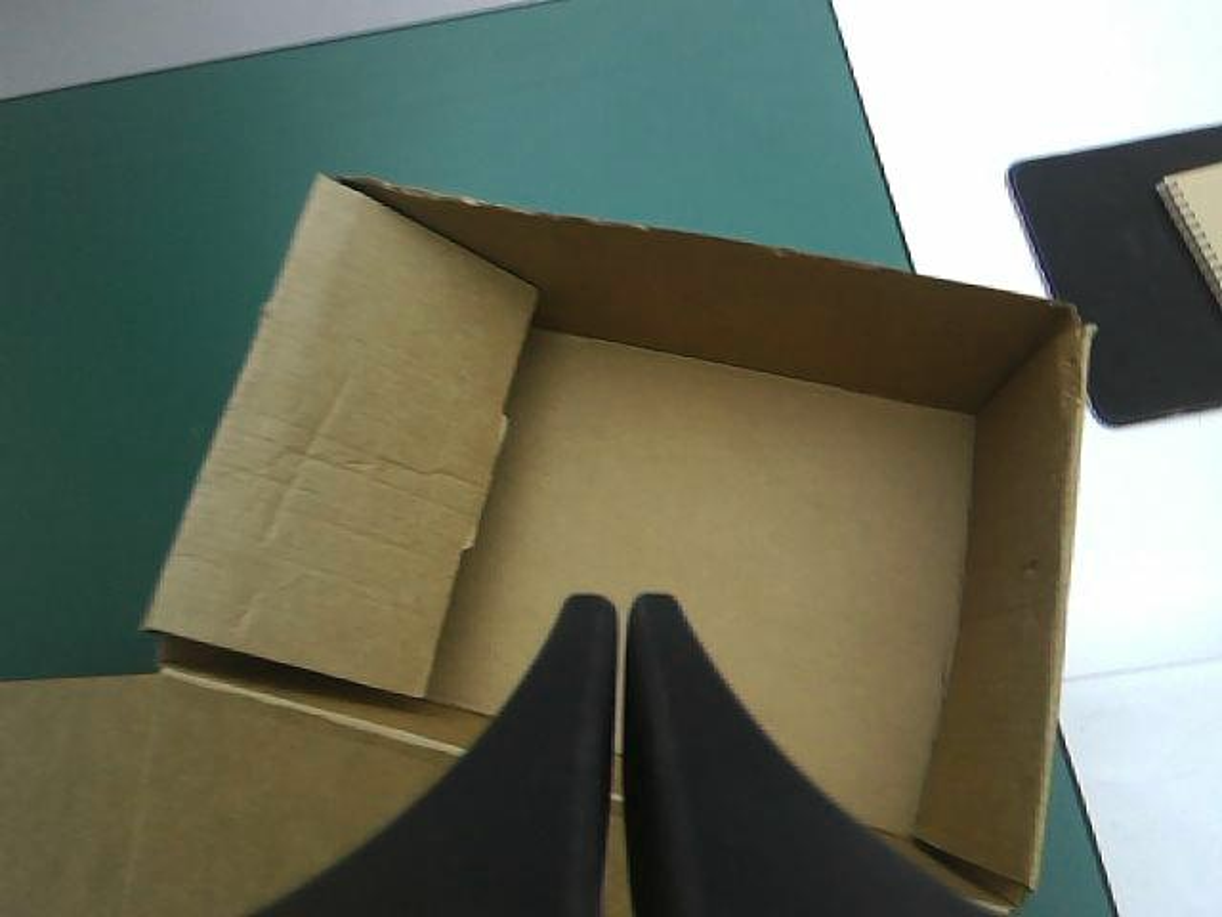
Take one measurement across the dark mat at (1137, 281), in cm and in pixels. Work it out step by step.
True span ~ 14.4 cm
Endpoints: (1113, 146), (1162, 418)
Span in the image = sqrt((1162 - 1113)**2 + (418 - 146)**2) = 276 px
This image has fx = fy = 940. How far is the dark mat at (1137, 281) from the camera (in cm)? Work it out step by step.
Distance from the camera = focal length * true span / span in the image = 940 * 14.4 / 276 = 49.0 cm
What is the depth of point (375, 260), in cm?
36.9
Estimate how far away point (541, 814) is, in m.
0.072
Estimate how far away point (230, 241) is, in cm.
49.3
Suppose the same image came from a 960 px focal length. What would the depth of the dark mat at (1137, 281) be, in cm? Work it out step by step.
Distance from the camera = focal length * true span / span in the image = 960 * 14.4 / 276 = 50.1 cm
